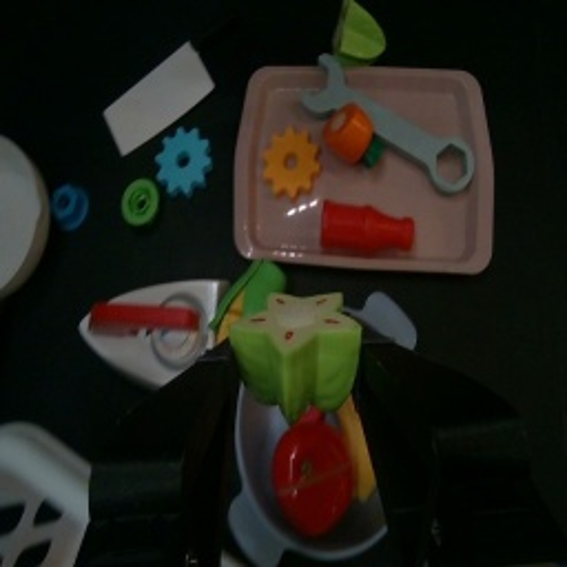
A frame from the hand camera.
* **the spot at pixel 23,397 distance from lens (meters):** 0.301
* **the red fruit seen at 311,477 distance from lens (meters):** 0.211
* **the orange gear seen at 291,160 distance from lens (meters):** 0.315
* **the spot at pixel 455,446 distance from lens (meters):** 0.072
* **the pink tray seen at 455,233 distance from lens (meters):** 0.295
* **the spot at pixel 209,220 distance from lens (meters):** 0.316
